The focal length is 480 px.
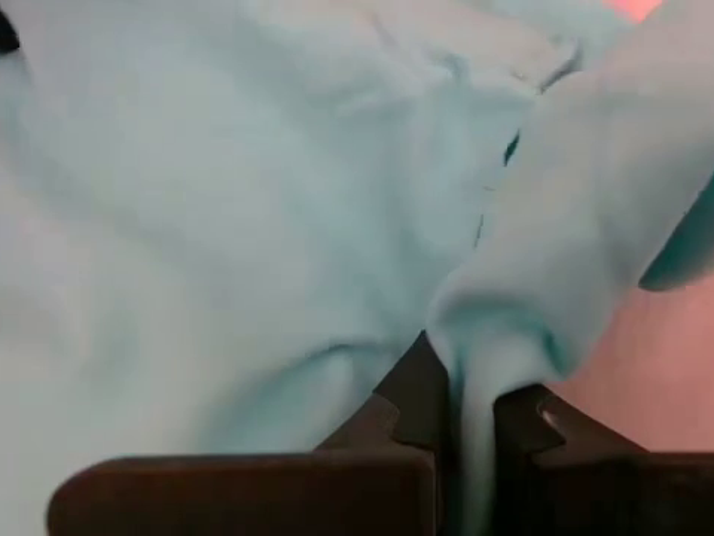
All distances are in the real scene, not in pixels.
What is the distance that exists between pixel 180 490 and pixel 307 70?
0.421 feet

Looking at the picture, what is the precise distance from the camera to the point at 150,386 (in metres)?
0.142

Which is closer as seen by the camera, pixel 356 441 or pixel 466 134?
pixel 356 441

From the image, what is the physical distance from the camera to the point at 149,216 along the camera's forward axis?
15.3 cm

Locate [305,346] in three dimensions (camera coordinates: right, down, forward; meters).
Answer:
(-0.013, 0.020, 0.128)

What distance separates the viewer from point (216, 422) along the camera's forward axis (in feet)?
0.442

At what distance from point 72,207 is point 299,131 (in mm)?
79

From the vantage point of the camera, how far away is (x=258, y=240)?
0.140m

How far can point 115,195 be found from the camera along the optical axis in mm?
158

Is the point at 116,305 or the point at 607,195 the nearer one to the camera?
the point at 607,195

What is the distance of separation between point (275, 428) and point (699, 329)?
0.357 ft

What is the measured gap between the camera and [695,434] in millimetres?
103

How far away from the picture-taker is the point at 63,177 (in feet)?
0.541

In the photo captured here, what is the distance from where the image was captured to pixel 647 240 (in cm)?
8.4

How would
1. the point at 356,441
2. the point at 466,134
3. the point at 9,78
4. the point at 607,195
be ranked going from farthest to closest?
the point at 9,78
the point at 466,134
the point at 607,195
the point at 356,441

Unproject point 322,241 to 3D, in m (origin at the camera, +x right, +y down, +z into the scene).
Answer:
(-0.009, -0.007, 0.134)

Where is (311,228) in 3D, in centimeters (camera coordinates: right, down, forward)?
(-1.2, -1.1, 13.6)

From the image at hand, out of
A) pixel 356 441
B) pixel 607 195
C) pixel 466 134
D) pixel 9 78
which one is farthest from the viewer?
pixel 9 78

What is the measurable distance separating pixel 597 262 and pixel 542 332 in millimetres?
16

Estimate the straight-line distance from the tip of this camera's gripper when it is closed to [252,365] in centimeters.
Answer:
5.5

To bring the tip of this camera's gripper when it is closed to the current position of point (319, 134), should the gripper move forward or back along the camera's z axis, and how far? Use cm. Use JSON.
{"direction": "forward", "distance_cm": 3.4}

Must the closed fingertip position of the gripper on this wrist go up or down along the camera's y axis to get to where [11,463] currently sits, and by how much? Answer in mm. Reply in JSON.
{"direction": "down", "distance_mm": 37}

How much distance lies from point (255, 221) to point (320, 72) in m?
0.047

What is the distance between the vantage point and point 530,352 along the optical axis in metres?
0.081

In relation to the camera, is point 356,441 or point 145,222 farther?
point 145,222

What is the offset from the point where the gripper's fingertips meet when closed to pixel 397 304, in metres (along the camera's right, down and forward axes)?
(-0.010, -0.011, 0.013)

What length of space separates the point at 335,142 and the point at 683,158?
0.290 feet
